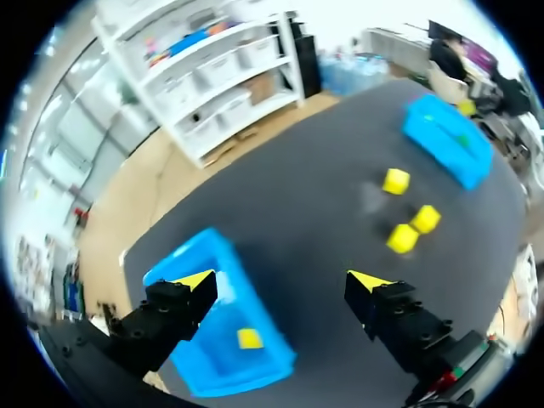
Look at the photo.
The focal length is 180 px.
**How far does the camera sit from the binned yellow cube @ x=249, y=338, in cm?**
Close to 19.9cm.

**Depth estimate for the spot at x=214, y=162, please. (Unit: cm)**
142.9cm or so.

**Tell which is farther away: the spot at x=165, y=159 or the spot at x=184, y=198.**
The spot at x=165, y=159 is more distant.

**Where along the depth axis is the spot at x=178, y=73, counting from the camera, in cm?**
Around 104.6cm.

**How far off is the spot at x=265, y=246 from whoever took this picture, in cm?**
28.8cm or so.

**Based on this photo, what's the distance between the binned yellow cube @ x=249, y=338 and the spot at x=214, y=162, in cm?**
Roughly 145.1cm.

